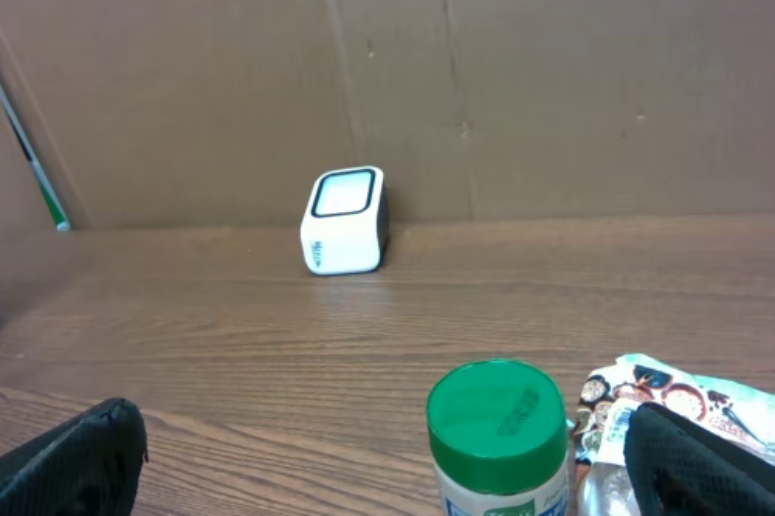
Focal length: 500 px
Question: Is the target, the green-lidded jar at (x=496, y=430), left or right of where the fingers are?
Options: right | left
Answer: right

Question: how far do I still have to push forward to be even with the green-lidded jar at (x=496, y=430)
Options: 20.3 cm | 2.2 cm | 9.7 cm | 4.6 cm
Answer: 9.7 cm

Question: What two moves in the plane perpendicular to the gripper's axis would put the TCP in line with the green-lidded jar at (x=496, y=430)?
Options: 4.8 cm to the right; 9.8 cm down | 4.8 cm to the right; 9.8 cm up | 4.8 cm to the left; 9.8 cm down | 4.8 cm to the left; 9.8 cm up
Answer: 4.8 cm to the right; 9.8 cm down

